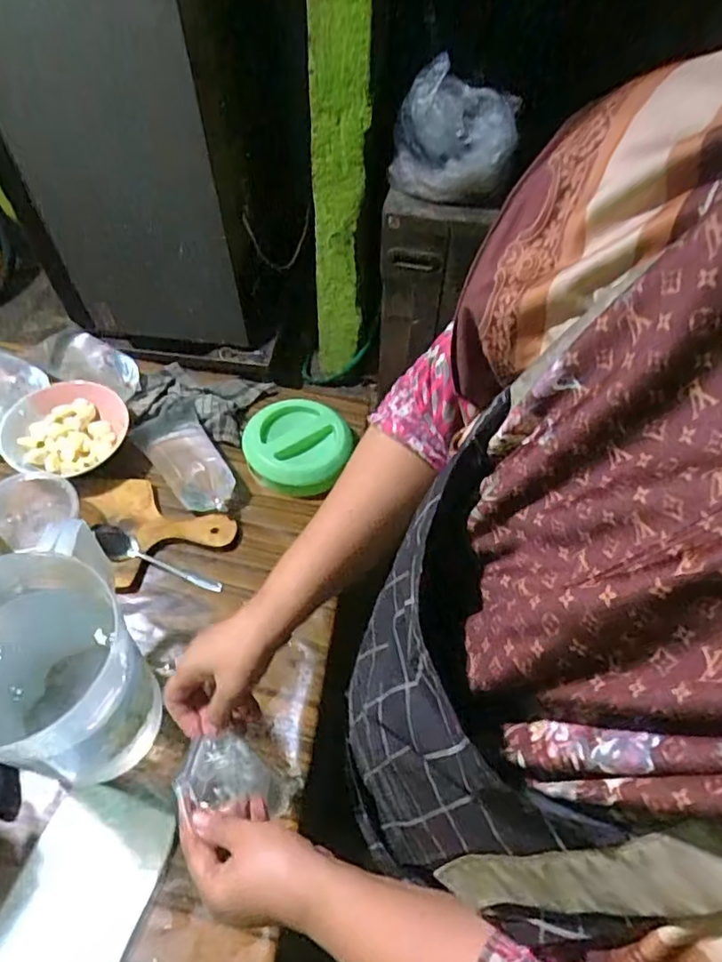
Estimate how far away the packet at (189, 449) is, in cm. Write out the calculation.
Opposite edges: (156, 415), (225, 509)
True span across the view ≈ 16.2 cm
Apparent span = √((225 − 156)² + (509 − 415)²) = 117 px
Focal length ≈ 600 px
Distance from the camera = focal length × true span / apparent span = 600 × 16.2 / 117 = 83.1 cm
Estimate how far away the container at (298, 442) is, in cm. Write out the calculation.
Opposite edges: (240, 445), (354, 445)
True span across the view ≈ 16.5 cm
Apparent span = 354 − 240 = 114 px
Distance from the camera = focal length × true span / apparent span = 600 × 16.5 / 114 = 86.8 cm
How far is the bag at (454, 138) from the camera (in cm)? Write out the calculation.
Opposite edges: (446, 52), (446, 204)
True span across the view ≈ 28.4 cm
Apparent span = 204 − 52 = 152 px
Distance from the camera = focal length × true span / apparent span = 600 × 28.4 / 152 = 112.1 cm
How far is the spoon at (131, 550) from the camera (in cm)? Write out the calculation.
Opposite edges: (95, 525), (219, 593)
True span across the view ≈ 17.9 cm
Apparent span = √((219 − 95)² + (593 − 525)²) = 141 px
Distance from the camera = focal length × true span / apparent span = 600 × 17.9 / 141 = 76.2 cm
